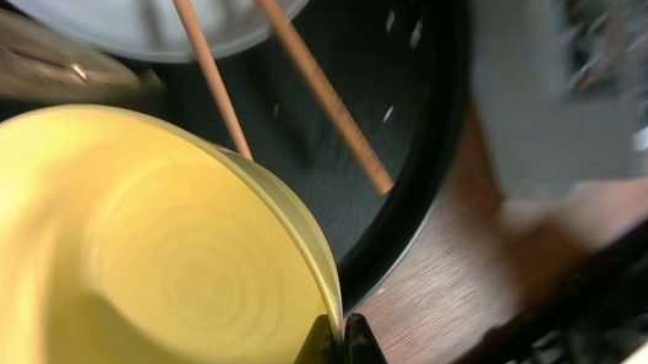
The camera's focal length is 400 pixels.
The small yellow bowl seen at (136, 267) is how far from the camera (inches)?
It's 5.4 in away.
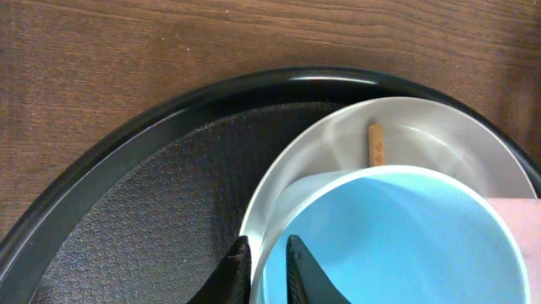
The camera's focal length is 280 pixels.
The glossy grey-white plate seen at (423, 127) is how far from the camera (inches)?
It's 6.6 in away.
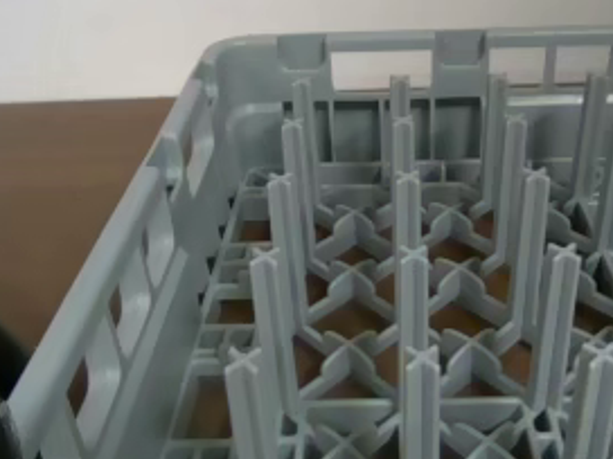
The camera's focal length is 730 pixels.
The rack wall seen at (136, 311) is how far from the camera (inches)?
It's 11.1 in away.
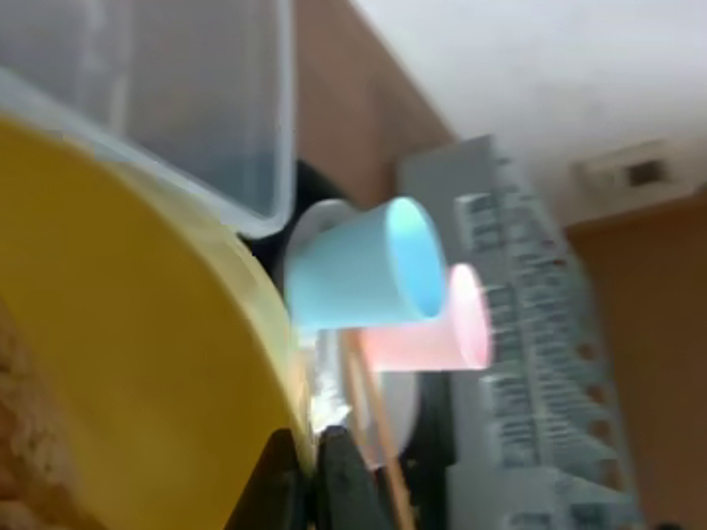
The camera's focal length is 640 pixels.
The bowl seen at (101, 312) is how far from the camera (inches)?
It's 5.0 in away.
